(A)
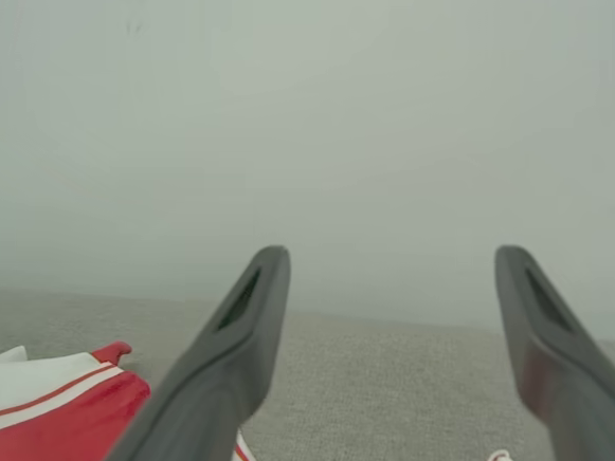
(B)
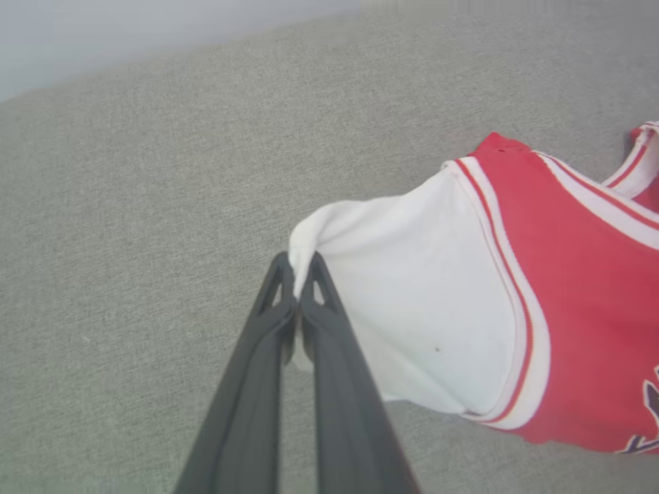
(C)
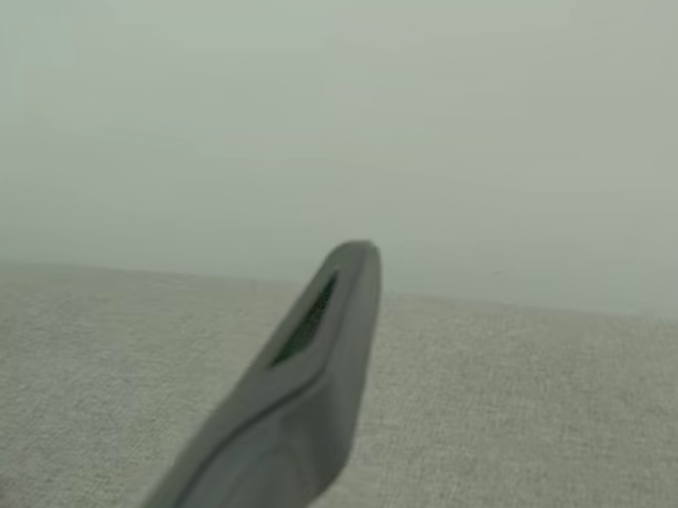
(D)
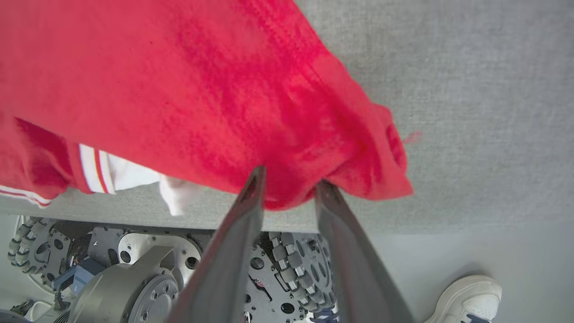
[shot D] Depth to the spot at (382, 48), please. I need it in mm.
Roughly 107 millimeters
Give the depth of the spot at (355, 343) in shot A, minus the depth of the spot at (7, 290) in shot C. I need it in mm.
-111 millimeters
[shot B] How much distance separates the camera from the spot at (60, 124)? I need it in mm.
Roughly 284 millimeters
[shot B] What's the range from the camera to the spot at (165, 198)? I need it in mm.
Roughly 247 millimeters
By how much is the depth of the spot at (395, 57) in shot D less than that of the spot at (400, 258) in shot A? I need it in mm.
501 millimeters
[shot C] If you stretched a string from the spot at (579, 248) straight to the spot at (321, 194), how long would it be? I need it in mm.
Roughly 221 millimeters
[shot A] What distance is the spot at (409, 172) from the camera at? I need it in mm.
Roughly 573 millimeters
